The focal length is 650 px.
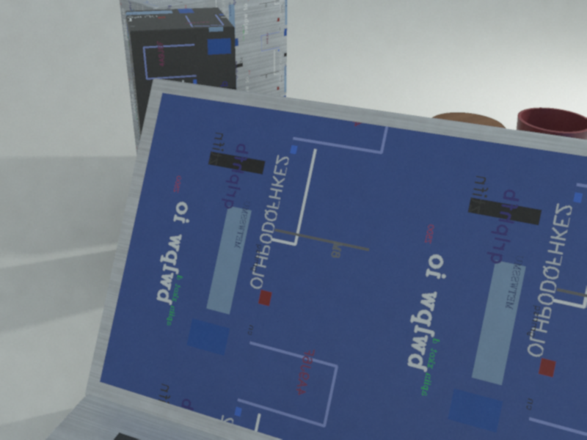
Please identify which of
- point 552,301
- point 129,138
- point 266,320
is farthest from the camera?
point 129,138

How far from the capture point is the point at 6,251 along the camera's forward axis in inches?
23.15

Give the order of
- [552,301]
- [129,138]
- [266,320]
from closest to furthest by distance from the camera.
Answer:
1. [552,301]
2. [266,320]
3. [129,138]

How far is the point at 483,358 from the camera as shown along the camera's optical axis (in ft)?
1.15

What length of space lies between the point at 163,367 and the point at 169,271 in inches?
2.36

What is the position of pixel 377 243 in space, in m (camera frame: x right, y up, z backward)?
(0.048, -0.014, -0.371)

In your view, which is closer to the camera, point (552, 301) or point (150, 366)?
point (552, 301)

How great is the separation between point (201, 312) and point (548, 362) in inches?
7.92

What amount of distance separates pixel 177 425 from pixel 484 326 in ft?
0.64

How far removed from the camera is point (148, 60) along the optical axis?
45.5 centimetres

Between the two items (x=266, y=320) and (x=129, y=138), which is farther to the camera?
(x=129, y=138)

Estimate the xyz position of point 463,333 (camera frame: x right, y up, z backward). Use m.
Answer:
(0.093, -0.062, -0.353)

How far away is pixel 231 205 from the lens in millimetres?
400

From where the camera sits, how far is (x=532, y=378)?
34.1 centimetres

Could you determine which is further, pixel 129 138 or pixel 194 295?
pixel 129 138

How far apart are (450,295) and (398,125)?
101 millimetres

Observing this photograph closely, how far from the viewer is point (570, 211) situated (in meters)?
0.34

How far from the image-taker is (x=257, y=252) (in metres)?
0.39

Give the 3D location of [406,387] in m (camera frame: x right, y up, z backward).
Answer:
(0.063, -0.093, -0.360)

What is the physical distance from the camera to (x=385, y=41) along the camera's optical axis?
1.27 meters

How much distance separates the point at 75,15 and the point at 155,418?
1.25m

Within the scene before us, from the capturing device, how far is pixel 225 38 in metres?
0.46
